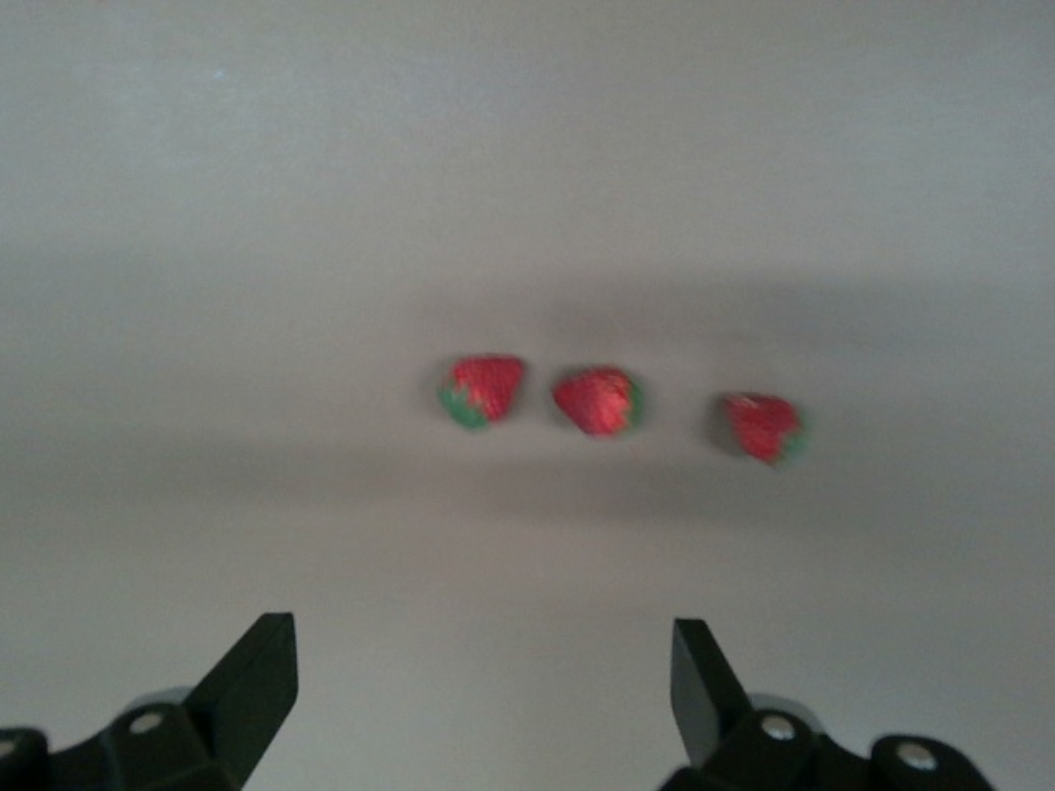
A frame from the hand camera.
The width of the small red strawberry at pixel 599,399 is 3.3 cm.
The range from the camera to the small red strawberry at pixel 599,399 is 27.6 cm.
